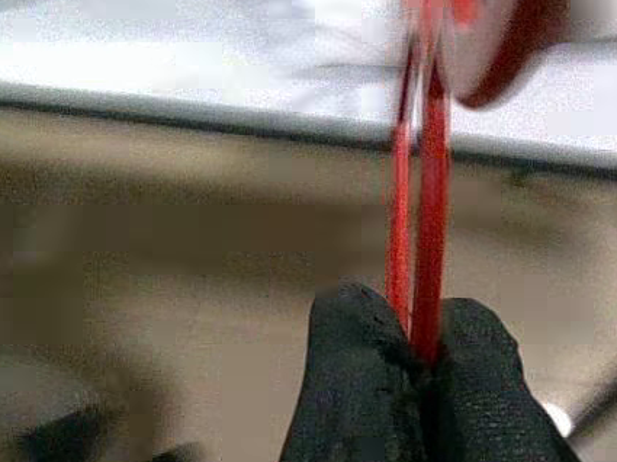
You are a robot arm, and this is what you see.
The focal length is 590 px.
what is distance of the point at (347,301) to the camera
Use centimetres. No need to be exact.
8
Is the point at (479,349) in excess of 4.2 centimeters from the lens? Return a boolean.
True
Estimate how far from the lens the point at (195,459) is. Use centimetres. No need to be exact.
86
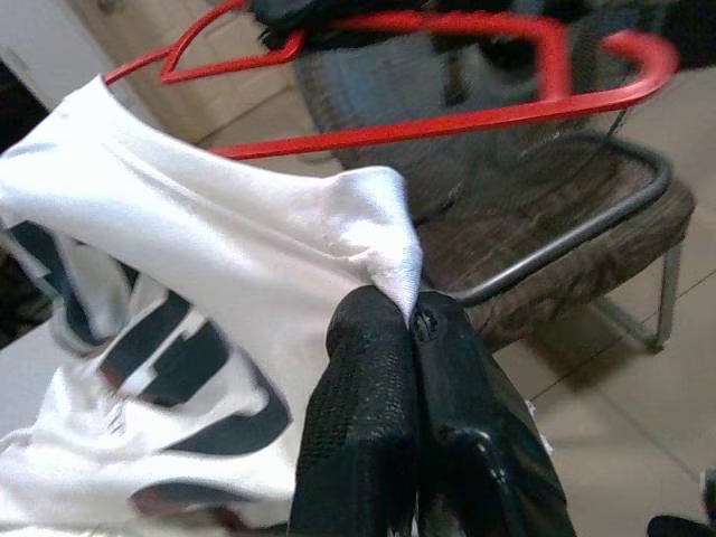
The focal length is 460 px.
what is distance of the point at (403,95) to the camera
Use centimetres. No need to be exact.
53
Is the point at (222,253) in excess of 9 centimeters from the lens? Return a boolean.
True
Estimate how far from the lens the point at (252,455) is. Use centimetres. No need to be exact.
17
